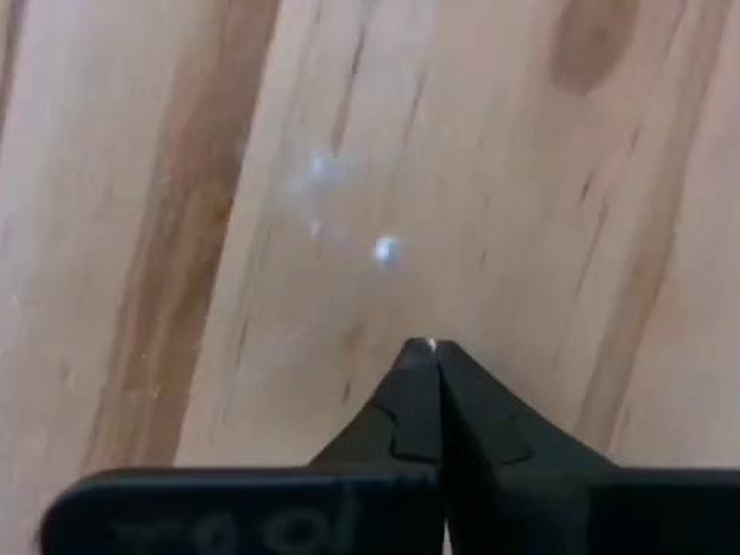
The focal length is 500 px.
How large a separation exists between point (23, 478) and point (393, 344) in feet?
0.27

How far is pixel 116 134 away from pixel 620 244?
0.11 metres

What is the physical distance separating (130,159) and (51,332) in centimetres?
3.8

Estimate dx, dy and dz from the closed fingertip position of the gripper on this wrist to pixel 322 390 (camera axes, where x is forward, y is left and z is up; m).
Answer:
(0.000, 0.025, -0.005)

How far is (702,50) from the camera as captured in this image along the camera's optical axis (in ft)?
0.36

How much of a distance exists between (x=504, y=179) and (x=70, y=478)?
0.366 feet

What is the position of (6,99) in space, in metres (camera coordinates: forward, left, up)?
(0.097, 0.068, 0.034)

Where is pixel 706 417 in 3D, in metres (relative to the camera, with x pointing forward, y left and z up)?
(0.119, -0.084, -0.035)

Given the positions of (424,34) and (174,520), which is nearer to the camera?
(174,520)

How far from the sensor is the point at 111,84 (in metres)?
0.10

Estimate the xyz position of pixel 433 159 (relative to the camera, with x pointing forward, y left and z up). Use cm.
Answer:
(10.6, -1.4, 2.5)

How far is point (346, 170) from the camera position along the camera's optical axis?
0.342 ft

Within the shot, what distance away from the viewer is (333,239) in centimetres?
10.5

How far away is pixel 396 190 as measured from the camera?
0.346ft

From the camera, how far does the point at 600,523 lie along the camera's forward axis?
0.119 ft

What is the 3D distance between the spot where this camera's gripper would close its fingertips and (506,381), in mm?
17

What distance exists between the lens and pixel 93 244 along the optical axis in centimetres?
10.1

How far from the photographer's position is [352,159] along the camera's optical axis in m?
0.10

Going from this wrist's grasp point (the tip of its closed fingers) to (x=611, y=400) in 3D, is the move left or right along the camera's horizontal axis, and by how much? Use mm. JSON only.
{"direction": "right", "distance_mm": 43}

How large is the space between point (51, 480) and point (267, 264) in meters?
0.06

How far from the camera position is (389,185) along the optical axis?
10.5 centimetres

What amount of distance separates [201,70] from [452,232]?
0.06 metres

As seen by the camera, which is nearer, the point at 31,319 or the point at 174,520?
the point at 174,520
